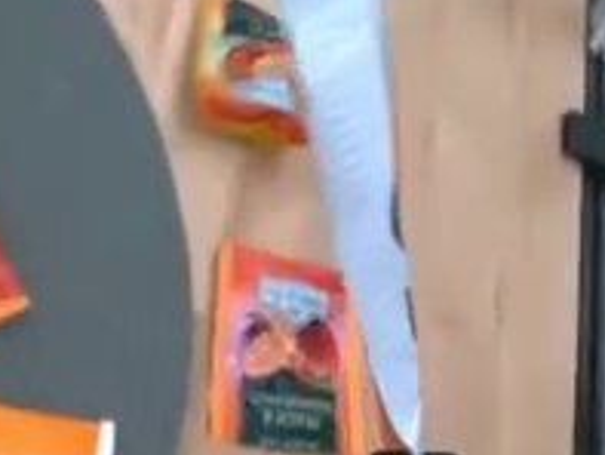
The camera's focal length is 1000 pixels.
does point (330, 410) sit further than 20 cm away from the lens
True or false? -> true
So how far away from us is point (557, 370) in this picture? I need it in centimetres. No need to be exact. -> Estimated at 47 cm.
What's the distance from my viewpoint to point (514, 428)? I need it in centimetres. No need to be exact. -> About 44 cm from the camera.
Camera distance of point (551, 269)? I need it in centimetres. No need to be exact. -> The depth is 49 cm.
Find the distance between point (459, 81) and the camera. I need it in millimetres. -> Point (459, 81) sits about 498 mm away.
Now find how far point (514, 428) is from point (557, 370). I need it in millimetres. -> approx 46 mm
